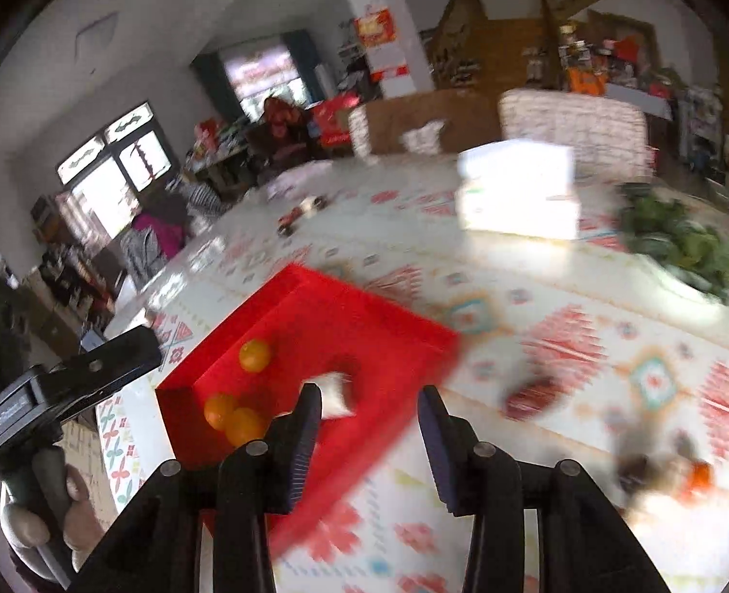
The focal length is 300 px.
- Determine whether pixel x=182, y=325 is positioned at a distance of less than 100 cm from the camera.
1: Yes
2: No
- 1
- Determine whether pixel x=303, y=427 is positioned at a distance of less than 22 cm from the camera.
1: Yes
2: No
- 1
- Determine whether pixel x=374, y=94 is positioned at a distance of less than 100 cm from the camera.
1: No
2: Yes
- 1
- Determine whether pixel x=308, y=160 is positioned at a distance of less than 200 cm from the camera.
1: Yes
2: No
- 2
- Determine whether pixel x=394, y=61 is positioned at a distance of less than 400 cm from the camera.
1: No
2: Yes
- 2
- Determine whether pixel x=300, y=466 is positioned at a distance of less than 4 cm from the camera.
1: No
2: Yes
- 1
